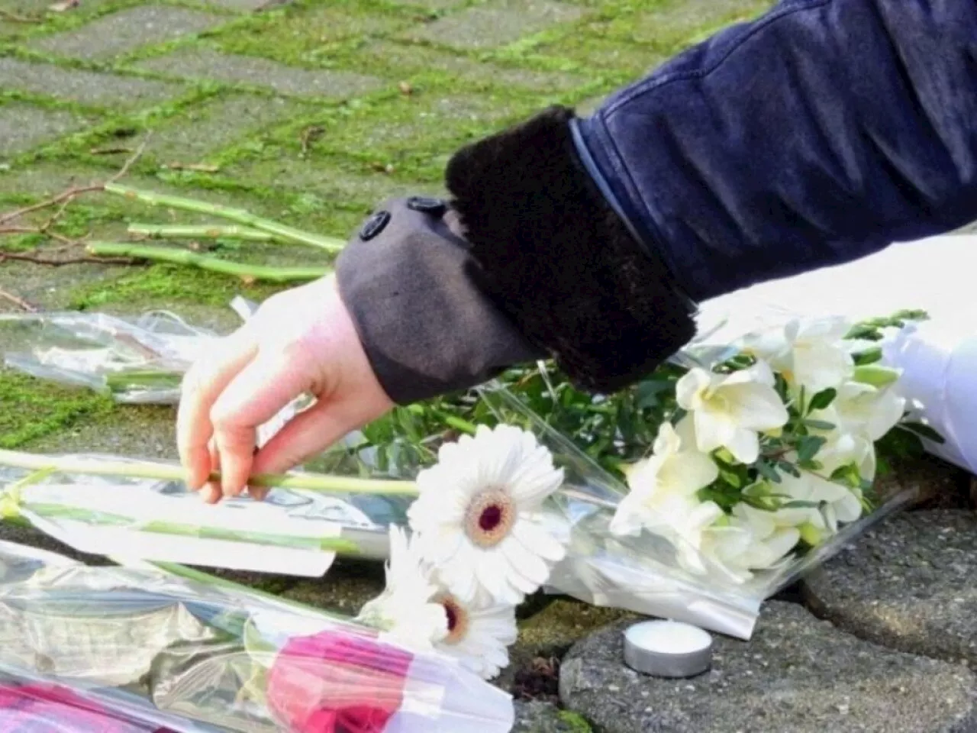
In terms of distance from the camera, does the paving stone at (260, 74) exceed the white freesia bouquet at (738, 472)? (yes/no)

Yes.

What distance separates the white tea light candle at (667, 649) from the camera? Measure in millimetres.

Approx. 1341 mm.

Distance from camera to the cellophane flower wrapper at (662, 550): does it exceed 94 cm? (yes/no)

Yes.

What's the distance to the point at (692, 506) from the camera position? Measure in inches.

Approx. 53.6 in.

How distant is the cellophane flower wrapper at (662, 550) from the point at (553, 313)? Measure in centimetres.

Approx. 28.5 cm.

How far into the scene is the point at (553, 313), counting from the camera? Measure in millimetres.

Approx. 1147 mm.

